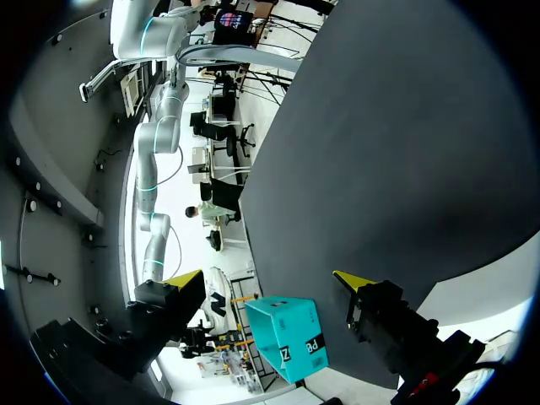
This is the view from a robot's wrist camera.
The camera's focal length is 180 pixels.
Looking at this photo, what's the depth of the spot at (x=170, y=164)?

139.5 inches

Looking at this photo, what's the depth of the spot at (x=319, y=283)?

19.3 inches

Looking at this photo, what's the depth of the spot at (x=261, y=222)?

35.5 inches

